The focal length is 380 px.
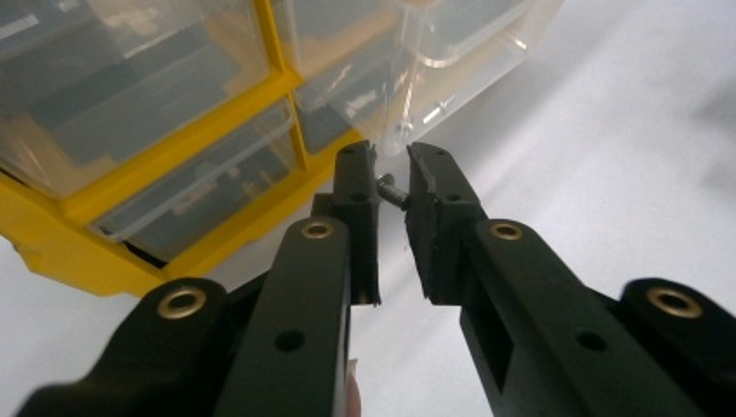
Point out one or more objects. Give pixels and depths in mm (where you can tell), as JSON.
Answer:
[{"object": "yellow-and-black organizer", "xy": [78, 242], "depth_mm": 166}, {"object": "small metal screw", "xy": [391, 188]}, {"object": "clear drawer", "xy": [460, 40]}]

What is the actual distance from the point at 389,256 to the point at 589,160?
19.4 cm

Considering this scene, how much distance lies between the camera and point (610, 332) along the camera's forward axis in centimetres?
5.5

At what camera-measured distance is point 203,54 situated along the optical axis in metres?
0.159

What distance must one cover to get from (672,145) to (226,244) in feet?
1.253

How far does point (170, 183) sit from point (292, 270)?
146mm

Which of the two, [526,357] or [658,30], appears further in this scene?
[658,30]

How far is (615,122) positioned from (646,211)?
8.9cm

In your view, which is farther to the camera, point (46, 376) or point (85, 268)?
point (46, 376)

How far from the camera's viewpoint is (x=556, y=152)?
1.064 feet

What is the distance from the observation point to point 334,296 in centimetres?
6.4

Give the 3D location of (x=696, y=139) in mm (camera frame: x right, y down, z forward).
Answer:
(294, -61, 334)

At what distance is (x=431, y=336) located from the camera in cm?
25.4

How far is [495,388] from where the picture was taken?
2.83 inches

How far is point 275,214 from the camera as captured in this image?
27.4cm

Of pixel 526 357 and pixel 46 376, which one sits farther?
pixel 46 376

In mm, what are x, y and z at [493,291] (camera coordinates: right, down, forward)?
(24, 15, 70)

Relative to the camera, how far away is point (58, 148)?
5.68 inches
